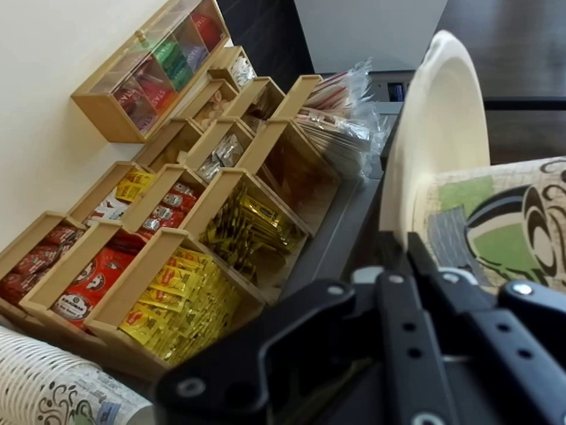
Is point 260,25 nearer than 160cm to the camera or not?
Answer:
nope
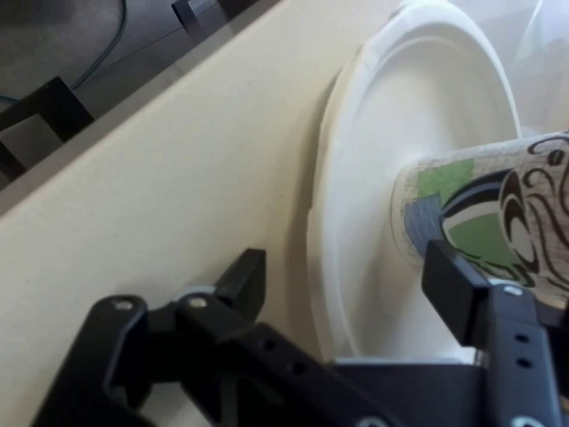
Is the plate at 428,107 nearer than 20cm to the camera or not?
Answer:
nope
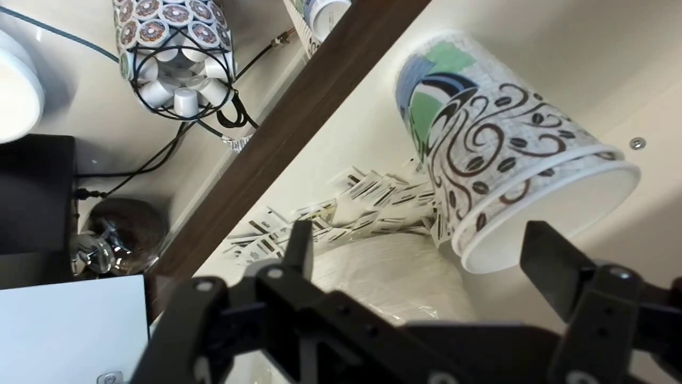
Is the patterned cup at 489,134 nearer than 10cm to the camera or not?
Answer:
nope
